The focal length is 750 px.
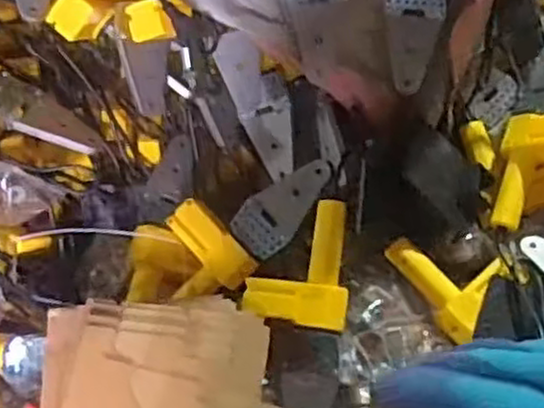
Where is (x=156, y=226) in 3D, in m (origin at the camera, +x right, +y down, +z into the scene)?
(-0.140, 0.027, 0.929)

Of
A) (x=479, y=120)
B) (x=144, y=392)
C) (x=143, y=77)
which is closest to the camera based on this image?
(x=144, y=392)

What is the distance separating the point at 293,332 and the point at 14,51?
0.493 m

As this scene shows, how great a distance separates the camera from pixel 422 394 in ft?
0.915

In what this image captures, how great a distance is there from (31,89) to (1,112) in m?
0.044

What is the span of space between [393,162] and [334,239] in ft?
0.444

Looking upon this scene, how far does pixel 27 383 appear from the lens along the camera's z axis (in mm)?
907

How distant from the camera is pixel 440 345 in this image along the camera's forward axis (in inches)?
34.27

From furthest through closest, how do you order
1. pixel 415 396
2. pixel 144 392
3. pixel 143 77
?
pixel 143 77
pixel 144 392
pixel 415 396

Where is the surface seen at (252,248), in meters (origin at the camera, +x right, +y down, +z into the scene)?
(-0.022, 0.052, 0.891)

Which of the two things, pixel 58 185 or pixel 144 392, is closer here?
pixel 144 392

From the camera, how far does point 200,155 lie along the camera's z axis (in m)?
1.009

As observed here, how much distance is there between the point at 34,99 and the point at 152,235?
210 mm

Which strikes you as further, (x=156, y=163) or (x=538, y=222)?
(x=156, y=163)

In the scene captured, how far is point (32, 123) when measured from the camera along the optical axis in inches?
34.69

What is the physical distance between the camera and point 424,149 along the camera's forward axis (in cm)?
95.9

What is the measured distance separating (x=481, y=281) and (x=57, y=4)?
591mm

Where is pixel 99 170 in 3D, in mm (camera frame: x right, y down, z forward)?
(-224, -45, 993)

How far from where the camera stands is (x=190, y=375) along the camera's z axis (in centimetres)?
77.7

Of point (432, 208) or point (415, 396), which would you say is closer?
point (415, 396)

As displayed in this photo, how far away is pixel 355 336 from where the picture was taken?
859 mm

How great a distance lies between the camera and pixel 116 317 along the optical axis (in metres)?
0.816

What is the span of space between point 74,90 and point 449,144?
48.4 cm
